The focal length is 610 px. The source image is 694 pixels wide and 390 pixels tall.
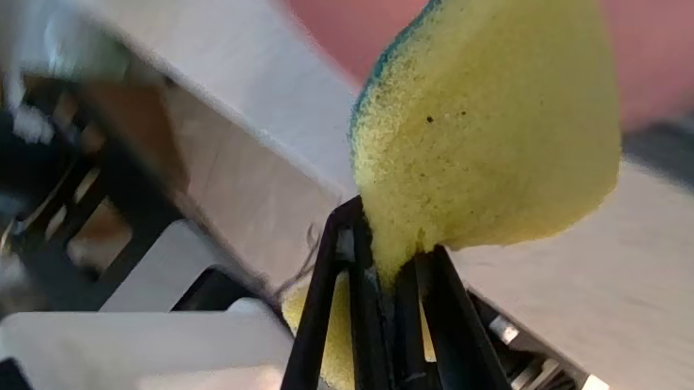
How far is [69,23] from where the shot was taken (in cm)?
189.0

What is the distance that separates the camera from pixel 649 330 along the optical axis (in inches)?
11.38

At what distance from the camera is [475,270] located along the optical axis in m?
0.33

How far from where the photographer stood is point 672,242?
0.930 ft

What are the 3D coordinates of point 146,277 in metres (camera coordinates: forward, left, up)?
(0.477, 0.163, -0.067)

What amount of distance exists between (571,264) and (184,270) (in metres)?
0.29

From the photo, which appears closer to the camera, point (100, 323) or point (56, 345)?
point (56, 345)

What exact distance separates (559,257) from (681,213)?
58mm

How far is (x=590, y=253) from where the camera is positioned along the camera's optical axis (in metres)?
0.30

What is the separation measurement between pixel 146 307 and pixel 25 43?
78.06 inches

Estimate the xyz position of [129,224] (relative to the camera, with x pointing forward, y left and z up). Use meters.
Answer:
(0.505, 0.185, -0.025)

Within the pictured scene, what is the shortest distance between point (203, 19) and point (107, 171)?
0.17 metres

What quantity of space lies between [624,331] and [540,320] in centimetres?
4.0

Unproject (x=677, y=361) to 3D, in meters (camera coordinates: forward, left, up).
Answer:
(0.283, -0.154, -0.078)

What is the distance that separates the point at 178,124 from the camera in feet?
5.84

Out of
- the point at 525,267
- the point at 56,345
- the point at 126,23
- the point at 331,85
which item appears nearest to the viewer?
the point at 56,345

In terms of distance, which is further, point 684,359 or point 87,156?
point 87,156

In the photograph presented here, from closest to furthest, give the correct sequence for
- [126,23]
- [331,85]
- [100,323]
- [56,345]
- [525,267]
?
[56,345] → [100,323] → [525,267] → [331,85] → [126,23]

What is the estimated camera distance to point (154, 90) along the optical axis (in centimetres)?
177.2

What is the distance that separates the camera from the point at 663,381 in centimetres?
28.6

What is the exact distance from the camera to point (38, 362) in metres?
0.22

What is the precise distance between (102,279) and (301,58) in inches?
10.25

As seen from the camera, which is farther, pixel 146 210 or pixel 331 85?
pixel 146 210
